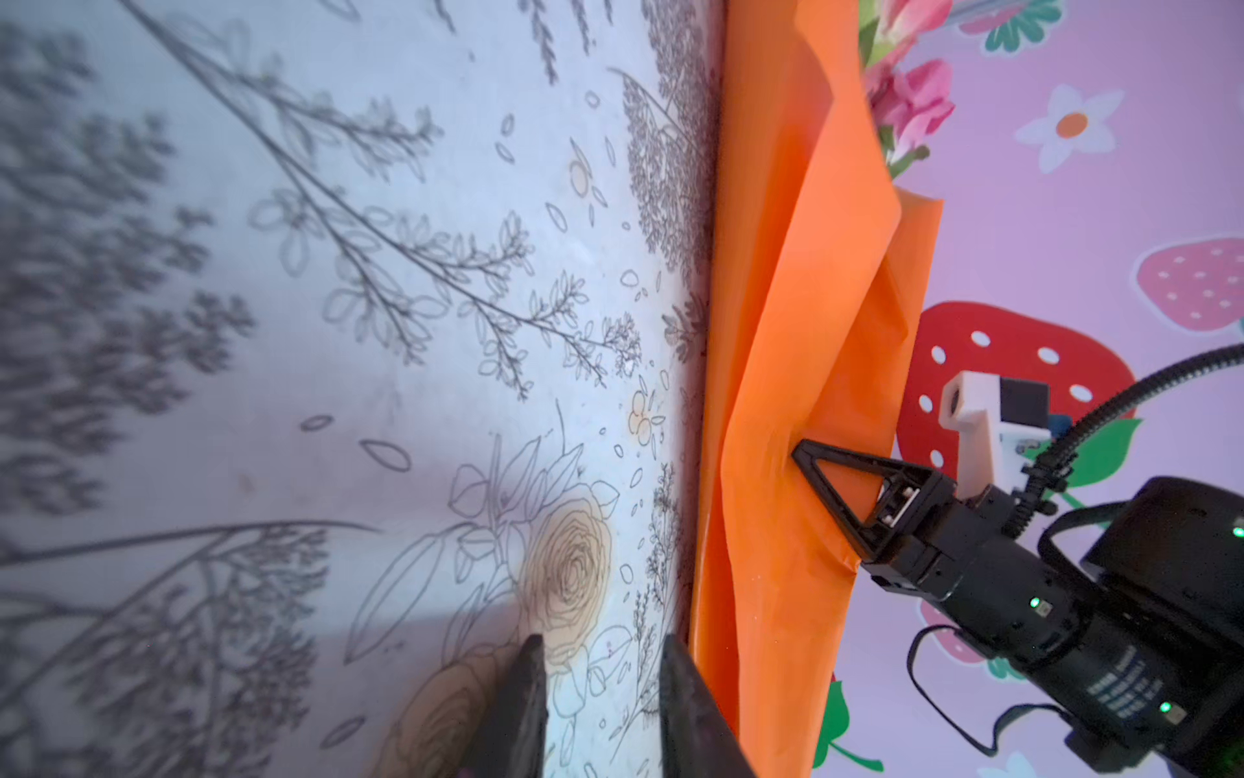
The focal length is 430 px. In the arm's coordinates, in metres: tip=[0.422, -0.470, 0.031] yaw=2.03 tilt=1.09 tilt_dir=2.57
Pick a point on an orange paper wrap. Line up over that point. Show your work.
Orange paper wrap: at (823, 255)
Going straight down, the gripper lands at: (545, 642)
Offset right in the picture ≈ 0.122 m
Offset up in the picture ≈ 0.111 m
Picture right, in the arm's axes = (cos(yaw), sin(yaw)) = (cos(2.03), sin(2.03)) = (-0.443, 0.896)
Picture up, in the arm's axes = (-sin(yaw), cos(yaw)) = (-0.896, -0.443)
Move = offset right × picture right + offset up × picture up = 0.122 × (-0.443, 0.896) + 0.111 × (-0.896, -0.443) = (-0.154, 0.060) m
New position = tip + move = (0.422, -0.470) + (-0.154, 0.060) = (0.268, -0.410) m
Length of the move = √((-0.154)² + 0.060²) = 0.165 m
Already lined up (within 0.02 m)? 0.165 ≥ 0.02, so no
